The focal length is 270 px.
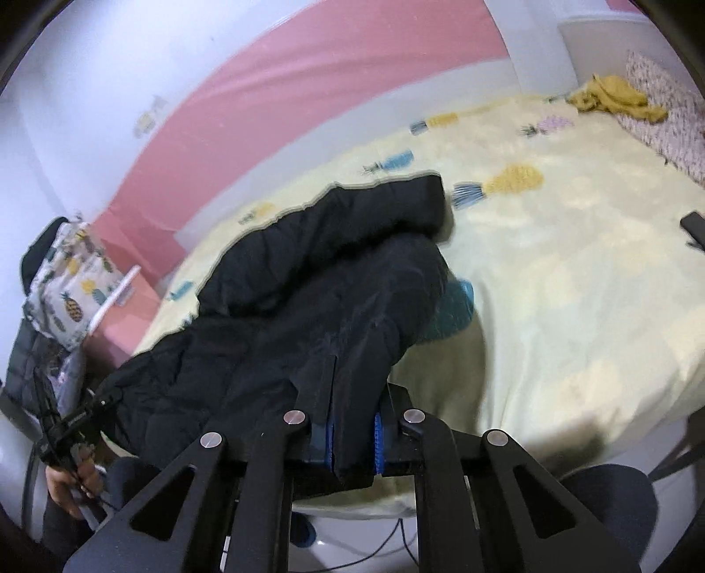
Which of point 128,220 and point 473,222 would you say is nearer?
point 473,222

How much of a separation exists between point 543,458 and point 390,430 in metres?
0.154

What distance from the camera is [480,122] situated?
2.139 ft

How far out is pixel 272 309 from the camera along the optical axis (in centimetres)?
37.7

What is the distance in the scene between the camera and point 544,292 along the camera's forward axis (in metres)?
0.222

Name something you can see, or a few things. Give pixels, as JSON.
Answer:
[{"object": "mustard cloth", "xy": [617, 99]}]

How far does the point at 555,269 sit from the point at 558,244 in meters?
0.044

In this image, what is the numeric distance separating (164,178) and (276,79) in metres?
0.703

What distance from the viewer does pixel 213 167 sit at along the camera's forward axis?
0.957 metres

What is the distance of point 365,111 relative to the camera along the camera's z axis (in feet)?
2.644

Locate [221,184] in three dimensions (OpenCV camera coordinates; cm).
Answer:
(-56.7, -49.0, 101.2)

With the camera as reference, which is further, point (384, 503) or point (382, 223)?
point (382, 223)

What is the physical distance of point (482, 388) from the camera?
7.68 inches

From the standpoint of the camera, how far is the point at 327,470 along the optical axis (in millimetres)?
66

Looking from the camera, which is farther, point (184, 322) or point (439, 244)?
point (184, 322)

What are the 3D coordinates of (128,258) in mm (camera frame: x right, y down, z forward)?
(-1356, -230, 1219)

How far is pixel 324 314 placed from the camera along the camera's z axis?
31.1cm

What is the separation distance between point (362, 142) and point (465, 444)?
3.365 ft
